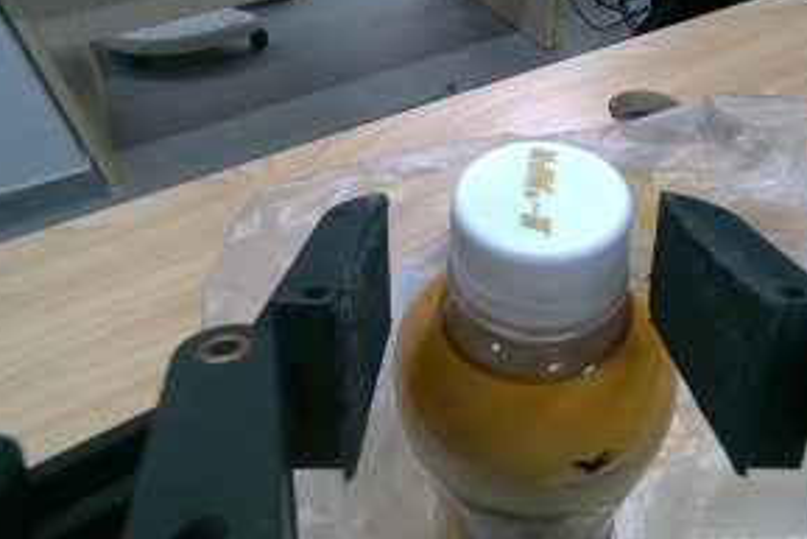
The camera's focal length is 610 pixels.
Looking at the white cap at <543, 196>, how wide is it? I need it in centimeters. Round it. 3 cm.
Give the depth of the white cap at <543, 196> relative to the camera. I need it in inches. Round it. 4 in.
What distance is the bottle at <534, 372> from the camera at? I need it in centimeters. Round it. 10 cm.
